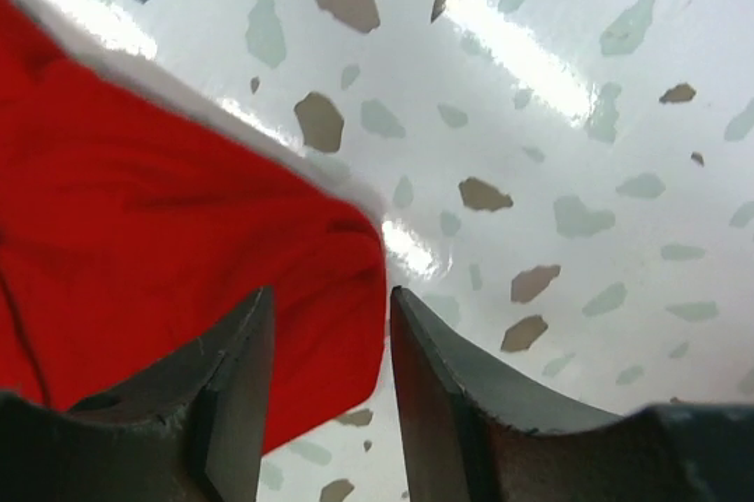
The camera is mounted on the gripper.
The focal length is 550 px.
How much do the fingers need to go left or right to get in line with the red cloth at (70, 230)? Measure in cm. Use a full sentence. Relative to the jaws, the side-to-side position of the red cloth is 9.8 centimetres left.
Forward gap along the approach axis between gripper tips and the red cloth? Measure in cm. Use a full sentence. In the gripper's forward direction, the gap from the tips to the red cloth measures 5.0 centimetres.
